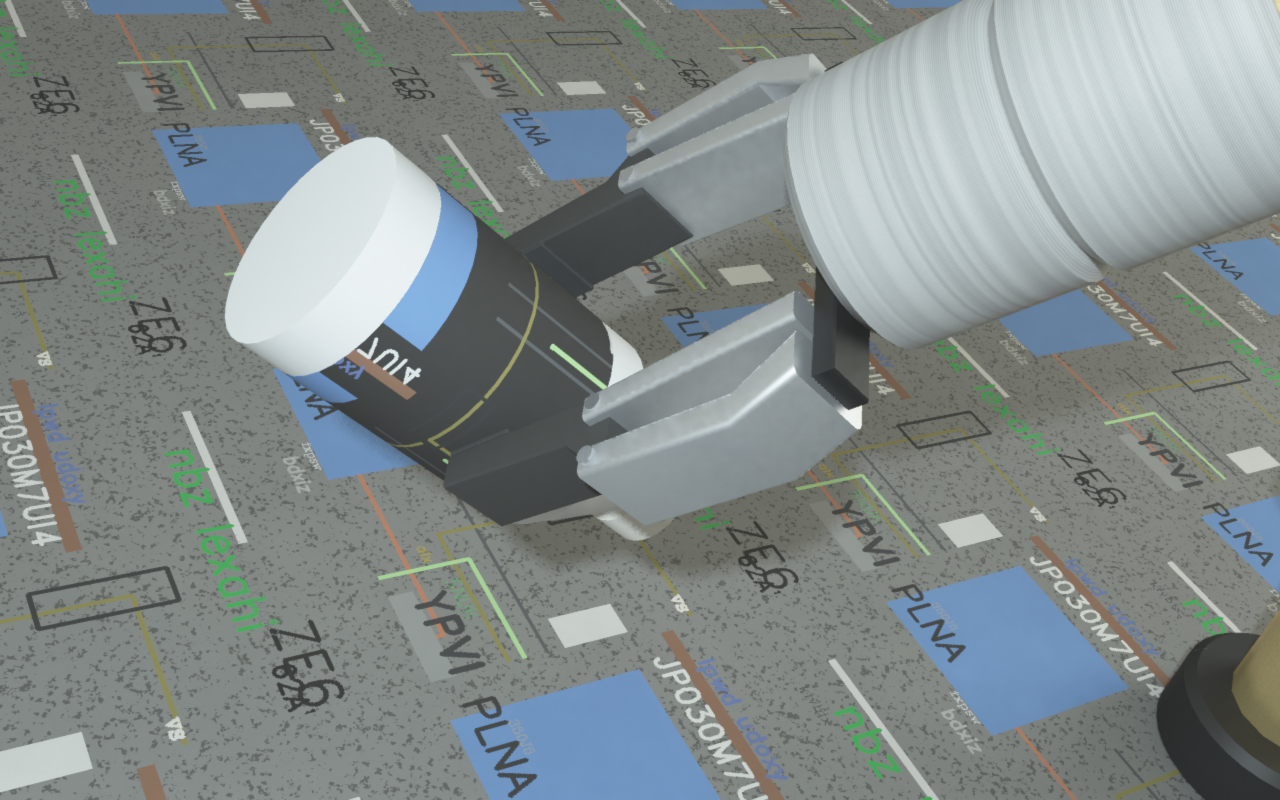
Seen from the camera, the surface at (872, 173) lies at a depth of 30.1 centimeters.
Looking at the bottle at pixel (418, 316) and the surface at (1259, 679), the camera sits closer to the bottle at pixel (418, 316).
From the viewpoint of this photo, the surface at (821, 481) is 74.1 centimeters away.
